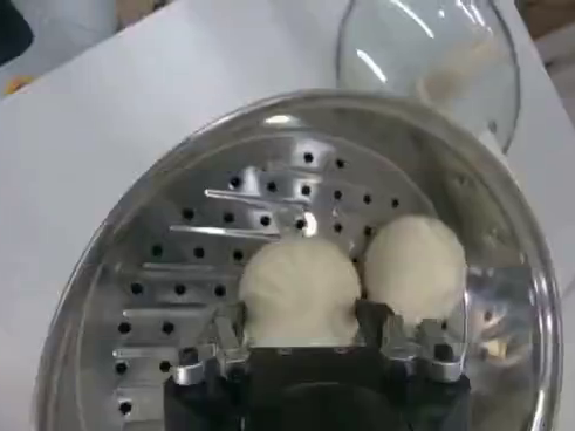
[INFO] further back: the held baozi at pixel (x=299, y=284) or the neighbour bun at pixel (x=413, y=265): the neighbour bun
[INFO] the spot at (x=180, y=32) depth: 0.400 m
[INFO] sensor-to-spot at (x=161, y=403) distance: 0.229 m
